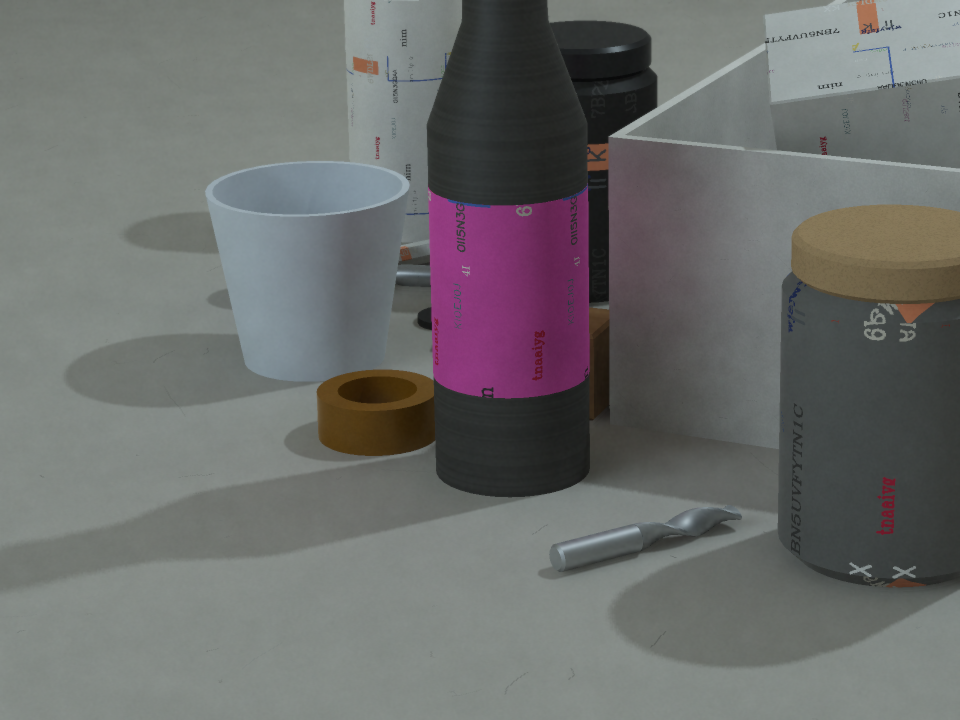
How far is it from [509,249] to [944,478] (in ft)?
0.60

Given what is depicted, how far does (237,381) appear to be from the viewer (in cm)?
117.9

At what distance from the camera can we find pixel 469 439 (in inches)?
41.19

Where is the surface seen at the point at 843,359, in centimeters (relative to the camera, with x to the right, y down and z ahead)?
(12.3, 0.0, 93.6)

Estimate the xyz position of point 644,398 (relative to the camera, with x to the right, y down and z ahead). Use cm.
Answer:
(6.6, 1.5, 111.0)

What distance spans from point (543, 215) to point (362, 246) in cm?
15.7

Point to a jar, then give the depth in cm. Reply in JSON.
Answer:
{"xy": [872, 396], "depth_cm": 93.5}

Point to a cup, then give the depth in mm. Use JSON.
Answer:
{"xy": [310, 263], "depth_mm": 1149}

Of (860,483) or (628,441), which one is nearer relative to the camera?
(860,483)

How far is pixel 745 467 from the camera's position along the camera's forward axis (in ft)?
3.52

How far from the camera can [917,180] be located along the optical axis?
1.03 metres

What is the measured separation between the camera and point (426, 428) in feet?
3.61

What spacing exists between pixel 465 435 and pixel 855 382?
17.4 cm

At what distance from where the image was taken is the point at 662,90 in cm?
165.1

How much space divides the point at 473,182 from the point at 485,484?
11.9cm

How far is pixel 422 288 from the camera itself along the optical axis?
51.01 inches

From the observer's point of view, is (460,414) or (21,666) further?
(460,414)

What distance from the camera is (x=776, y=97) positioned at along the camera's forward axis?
105.9cm

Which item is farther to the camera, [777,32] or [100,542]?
[777,32]
